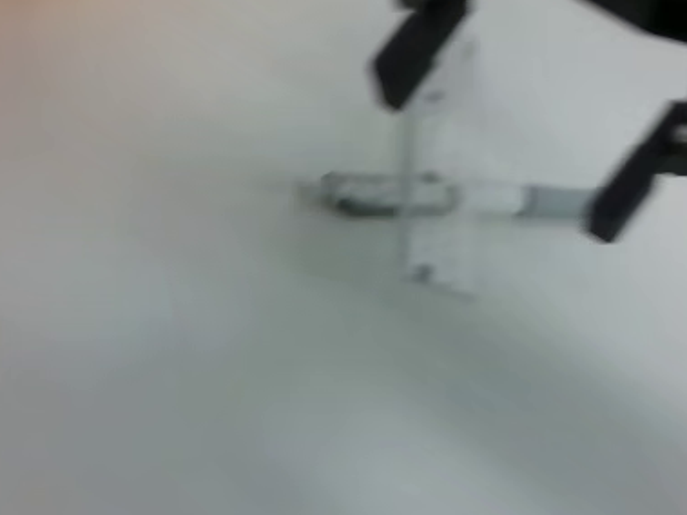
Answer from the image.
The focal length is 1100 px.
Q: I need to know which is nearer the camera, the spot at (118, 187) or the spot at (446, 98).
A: The spot at (118, 187).
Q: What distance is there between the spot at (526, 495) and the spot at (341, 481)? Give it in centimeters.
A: About 6.8 centimeters.
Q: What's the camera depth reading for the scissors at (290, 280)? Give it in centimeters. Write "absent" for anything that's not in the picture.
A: absent
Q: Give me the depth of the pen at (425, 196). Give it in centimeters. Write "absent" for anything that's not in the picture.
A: About 41.7 centimeters.
